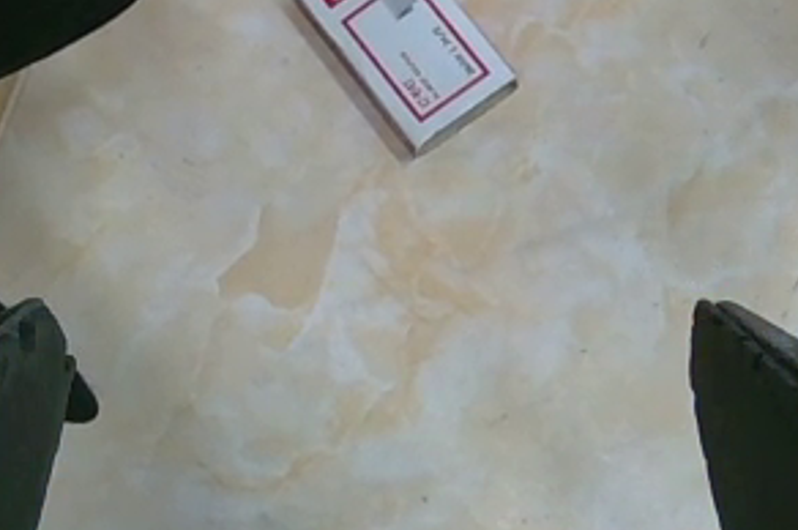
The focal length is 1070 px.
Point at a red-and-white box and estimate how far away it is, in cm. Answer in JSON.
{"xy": [386, 15], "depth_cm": 33.3}
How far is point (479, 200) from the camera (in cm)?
32.8
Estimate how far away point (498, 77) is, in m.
0.325
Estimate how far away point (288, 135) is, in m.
0.338
